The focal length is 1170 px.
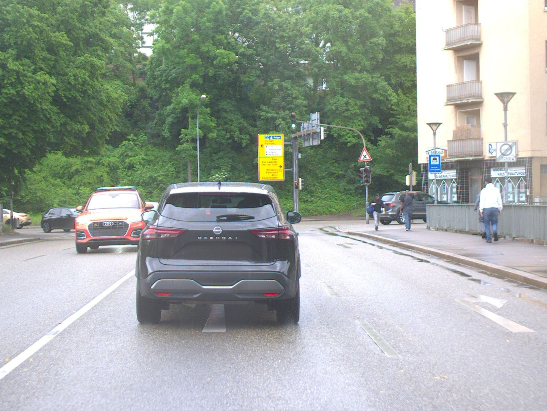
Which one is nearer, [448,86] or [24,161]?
[24,161]

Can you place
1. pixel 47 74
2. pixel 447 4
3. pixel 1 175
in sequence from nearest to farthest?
1. pixel 47 74
2. pixel 1 175
3. pixel 447 4

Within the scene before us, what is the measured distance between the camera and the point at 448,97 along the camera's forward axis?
63168 mm

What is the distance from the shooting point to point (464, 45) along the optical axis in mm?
60069

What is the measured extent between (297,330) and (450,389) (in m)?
3.85

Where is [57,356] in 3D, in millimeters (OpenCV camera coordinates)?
(-1935, 1346, 10498)

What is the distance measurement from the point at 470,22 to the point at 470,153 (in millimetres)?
6945

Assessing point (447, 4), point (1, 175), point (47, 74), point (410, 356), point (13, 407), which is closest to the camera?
point (13, 407)

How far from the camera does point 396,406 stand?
8.18 meters

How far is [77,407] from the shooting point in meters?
8.09

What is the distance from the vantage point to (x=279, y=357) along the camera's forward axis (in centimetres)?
1082

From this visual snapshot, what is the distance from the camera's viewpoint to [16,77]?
5286 centimetres

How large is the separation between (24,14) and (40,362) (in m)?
45.3

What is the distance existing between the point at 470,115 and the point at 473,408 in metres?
54.2

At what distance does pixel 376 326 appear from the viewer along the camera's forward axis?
13.0m

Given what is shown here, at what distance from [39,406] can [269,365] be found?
8.69ft

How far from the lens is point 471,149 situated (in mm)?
59882

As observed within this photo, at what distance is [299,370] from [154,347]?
2035 millimetres

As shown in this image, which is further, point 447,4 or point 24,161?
point 447,4

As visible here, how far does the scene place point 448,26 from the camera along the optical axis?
6295 cm

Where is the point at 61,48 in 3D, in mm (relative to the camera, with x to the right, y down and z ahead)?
(-10264, -7527, 56492)

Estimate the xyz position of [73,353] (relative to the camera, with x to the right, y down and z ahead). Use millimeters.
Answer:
(-1839, 1347, 10743)

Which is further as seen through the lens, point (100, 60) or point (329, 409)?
point (100, 60)
